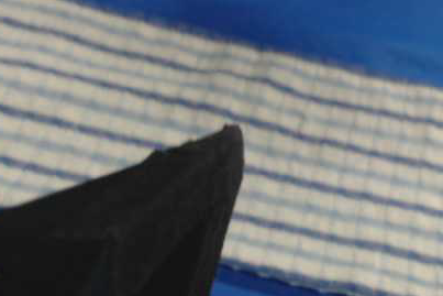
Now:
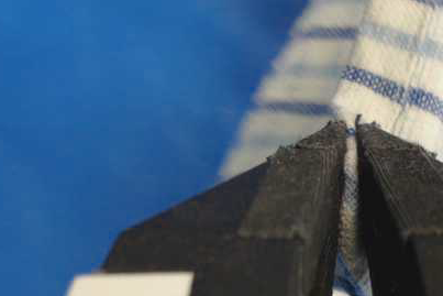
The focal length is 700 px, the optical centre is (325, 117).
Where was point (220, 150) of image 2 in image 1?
out of view
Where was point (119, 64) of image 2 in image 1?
out of view
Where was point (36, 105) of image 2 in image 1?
out of view
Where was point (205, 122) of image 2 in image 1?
out of view
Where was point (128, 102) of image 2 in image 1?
out of view
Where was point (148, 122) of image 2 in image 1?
out of view
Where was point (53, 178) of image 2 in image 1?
out of view
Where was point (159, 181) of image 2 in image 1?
out of view
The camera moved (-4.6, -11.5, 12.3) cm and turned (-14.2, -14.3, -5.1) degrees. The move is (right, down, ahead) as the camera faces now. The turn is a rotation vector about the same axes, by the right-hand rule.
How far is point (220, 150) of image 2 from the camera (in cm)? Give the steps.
Same point in image 1: out of view, so can't triangulate
Depth ≈ 23.8 cm
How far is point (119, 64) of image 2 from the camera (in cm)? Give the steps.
Same point in image 1: out of view, so can't triangulate
Depth ≈ 25.1 cm
